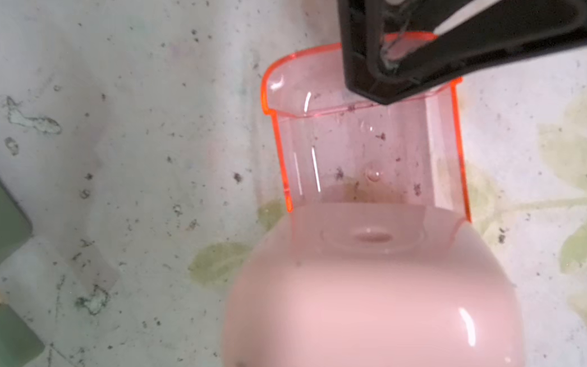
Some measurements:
Question: What is the depth value of pixel (73, 224), in centimetres?
Answer: 16.3 cm.

Question: Camera distance of pixel (556, 349), in centimetres?
Answer: 12.9 cm.

Question: Where along the depth axis is pixel (227, 213), counting from the camera, in centimetres?
Answer: 14.9 cm.

Question: Would pixel (544, 210) be more than 30 cm from the camera in this shot?
Answer: No.

Question: Say the depth of pixel (105, 296). Report lengths in centimetres.
Answer: 16.4 cm.

Question: What is the depth value of pixel (189, 297), in centimetres?
Answer: 15.7 cm.

Question: What is the Euclidean distance between pixel (46, 133) and pixel (73, 224), in centimetres?
Answer: 3.3 cm.

